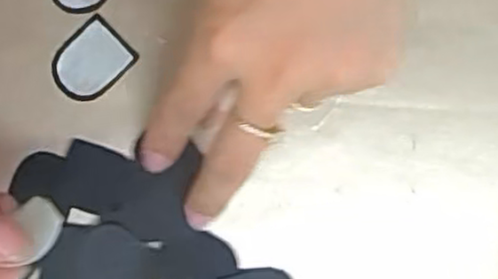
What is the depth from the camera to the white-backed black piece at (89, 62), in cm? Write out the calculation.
Edge pixels: (119, 33), (61, 91)
Real size parallel to the image plane ≈ 3.5 cm
Apparent size = √((119 - 61)² + (91 - 33)²) = 82 px
Focal length ≈ 700 px
Distance = focal length × real size / apparent size = 700 × 3.5 / 82 = 29.9 cm
